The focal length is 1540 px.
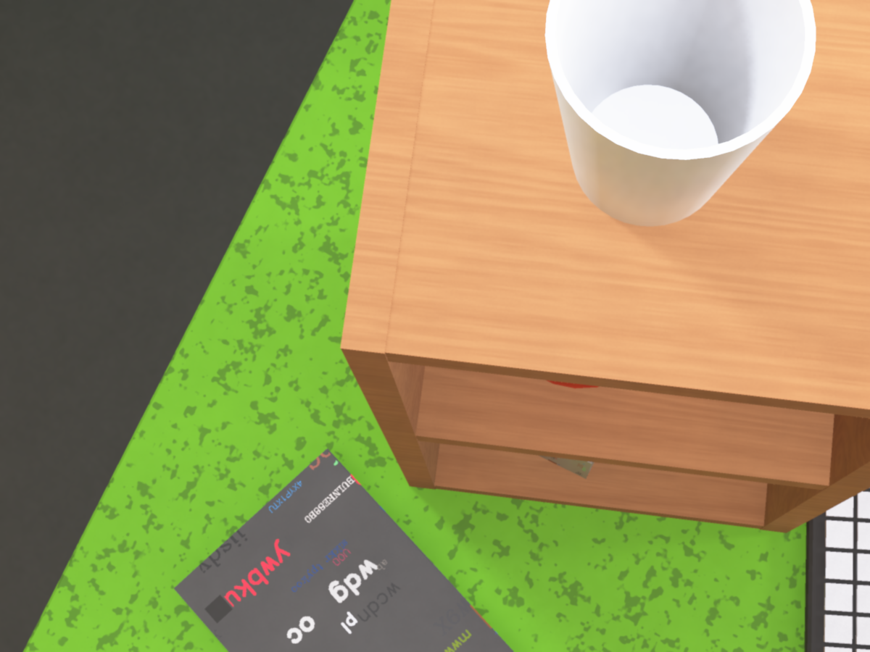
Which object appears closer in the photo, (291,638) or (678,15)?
(678,15)

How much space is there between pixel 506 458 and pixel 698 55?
0.443 metres

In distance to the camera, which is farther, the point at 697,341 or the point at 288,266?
the point at 288,266

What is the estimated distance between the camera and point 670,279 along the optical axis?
1.889ft

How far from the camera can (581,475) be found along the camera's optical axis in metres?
0.948

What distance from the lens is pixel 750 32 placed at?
522 mm

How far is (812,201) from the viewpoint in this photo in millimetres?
580

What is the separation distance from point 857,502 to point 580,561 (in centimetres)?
17.4

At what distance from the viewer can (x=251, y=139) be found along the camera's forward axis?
5.606 ft

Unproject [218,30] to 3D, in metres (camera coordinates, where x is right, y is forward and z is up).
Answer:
(-0.245, 1.740, 0.334)

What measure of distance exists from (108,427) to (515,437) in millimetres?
962

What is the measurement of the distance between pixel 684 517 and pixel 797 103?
0.417 m

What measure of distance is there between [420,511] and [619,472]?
0.128 m

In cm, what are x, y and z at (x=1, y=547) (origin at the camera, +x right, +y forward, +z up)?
(-45.5, 161.8, -23.3)

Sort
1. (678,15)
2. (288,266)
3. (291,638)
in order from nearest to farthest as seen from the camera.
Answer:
1. (678,15)
2. (291,638)
3. (288,266)

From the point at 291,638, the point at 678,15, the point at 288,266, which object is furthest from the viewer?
the point at 288,266

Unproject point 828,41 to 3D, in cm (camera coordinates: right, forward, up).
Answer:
(15.2, 59.4, 11.0)

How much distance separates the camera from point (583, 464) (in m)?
0.905

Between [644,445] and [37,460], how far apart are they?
102.7cm

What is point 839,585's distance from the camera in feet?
3.060

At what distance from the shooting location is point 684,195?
0.526m

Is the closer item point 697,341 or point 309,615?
point 697,341

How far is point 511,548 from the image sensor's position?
3.162ft
